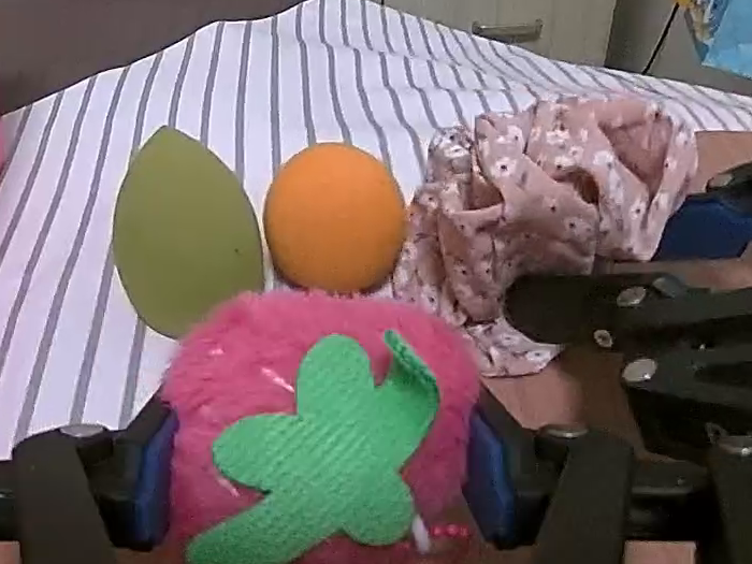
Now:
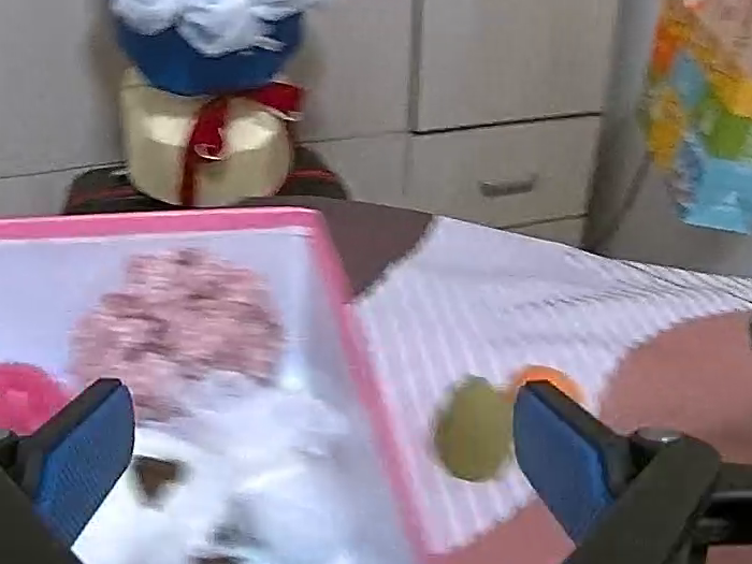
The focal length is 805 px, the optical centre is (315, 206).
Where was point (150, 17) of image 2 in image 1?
out of view
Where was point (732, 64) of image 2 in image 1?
out of view
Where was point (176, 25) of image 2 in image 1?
out of view
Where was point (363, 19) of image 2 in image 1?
out of view
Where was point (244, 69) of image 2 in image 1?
out of view
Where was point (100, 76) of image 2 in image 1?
out of view
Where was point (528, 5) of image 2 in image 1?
out of view
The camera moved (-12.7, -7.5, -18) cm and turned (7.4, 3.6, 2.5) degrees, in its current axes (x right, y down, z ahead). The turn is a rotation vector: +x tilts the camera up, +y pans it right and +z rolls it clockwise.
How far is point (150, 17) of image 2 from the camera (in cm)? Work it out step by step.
In image 1: out of view, so can't triangulate
Depth by eye ≈ 71.5 cm
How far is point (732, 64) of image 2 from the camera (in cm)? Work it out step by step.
In image 1: out of view, so can't triangulate
Depth by eye ≈ 77.9 cm
